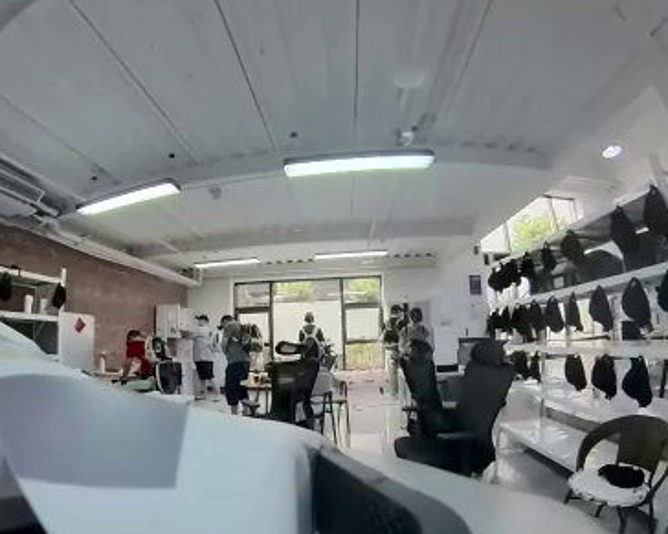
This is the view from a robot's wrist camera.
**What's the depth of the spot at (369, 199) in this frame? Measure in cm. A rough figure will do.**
350

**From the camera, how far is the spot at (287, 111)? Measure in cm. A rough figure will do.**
203

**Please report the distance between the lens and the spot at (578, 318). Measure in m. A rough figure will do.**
1.48

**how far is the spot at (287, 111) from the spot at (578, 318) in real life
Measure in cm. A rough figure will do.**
252

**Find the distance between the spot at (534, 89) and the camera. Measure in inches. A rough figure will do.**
67

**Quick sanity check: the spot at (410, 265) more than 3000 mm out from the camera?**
yep

